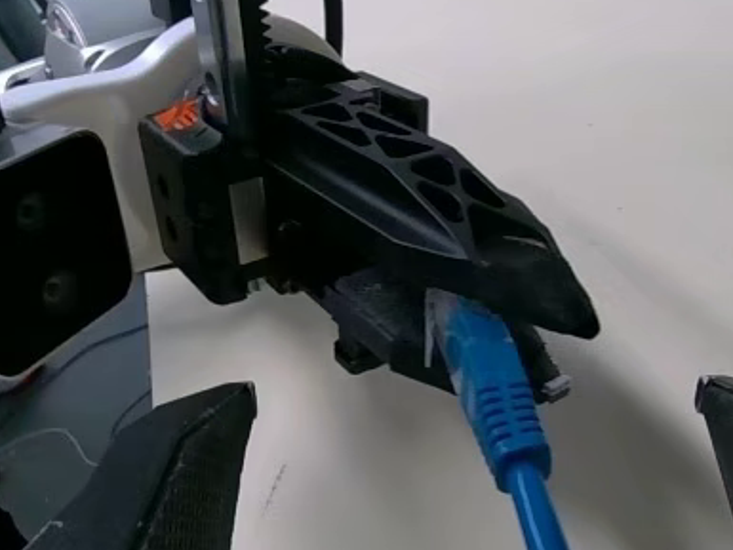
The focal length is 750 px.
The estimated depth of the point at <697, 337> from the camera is 19.7 centimetres.
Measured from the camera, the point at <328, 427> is 23.7 centimetres away.
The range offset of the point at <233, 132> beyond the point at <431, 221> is 2.5 centimetres.
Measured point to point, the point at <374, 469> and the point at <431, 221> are 11.3 centimetres apart.
